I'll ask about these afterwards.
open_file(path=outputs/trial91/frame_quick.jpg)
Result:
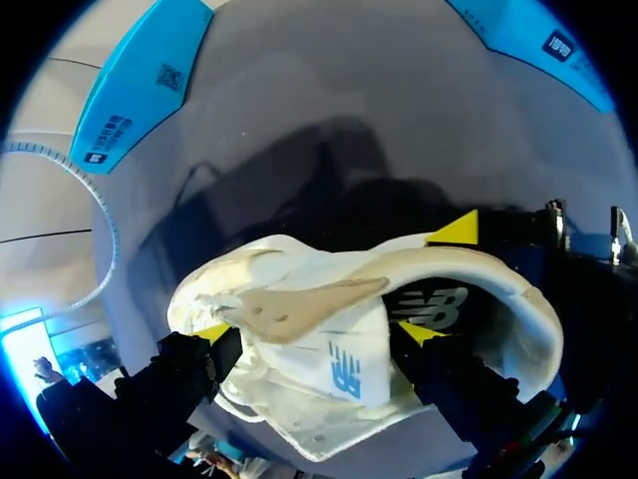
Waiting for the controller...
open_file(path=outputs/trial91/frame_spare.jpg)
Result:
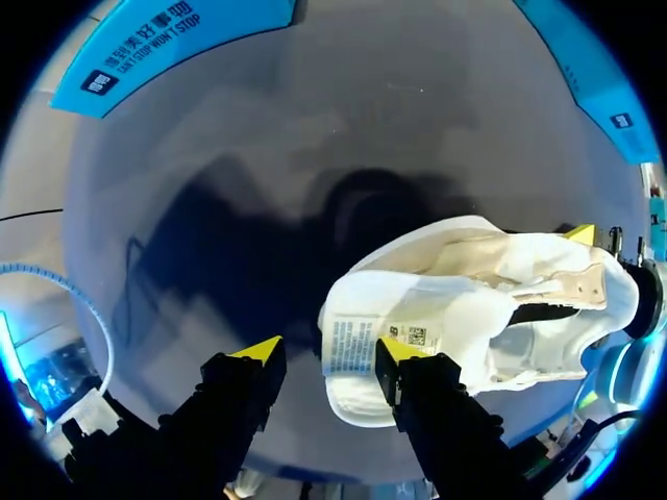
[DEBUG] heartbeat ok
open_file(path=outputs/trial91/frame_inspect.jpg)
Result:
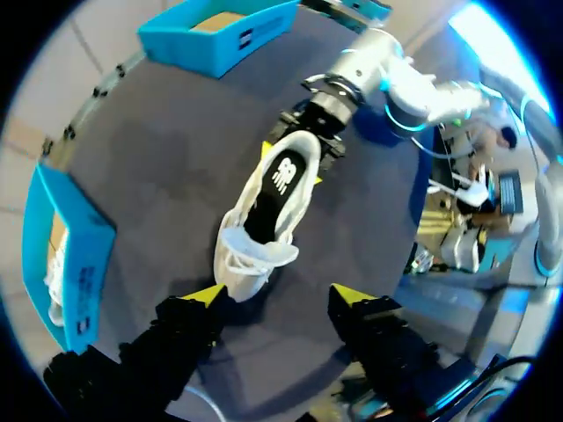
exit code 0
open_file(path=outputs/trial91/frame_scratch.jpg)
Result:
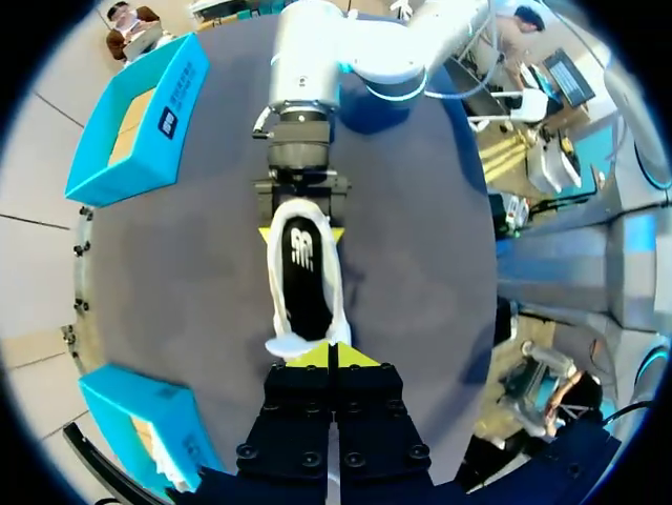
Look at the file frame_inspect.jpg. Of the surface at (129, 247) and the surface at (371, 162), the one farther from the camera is the surface at (371, 162).
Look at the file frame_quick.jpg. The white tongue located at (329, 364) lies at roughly 79 mm from the camera.
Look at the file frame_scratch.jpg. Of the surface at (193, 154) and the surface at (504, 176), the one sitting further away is the surface at (504, 176).
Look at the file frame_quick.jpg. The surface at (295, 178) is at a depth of 172 mm.
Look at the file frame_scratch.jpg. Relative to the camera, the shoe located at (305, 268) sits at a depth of 312 mm.
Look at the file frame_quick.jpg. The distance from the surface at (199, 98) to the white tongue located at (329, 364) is 317 mm.
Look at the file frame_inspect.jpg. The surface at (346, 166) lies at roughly 380 mm from the camera.
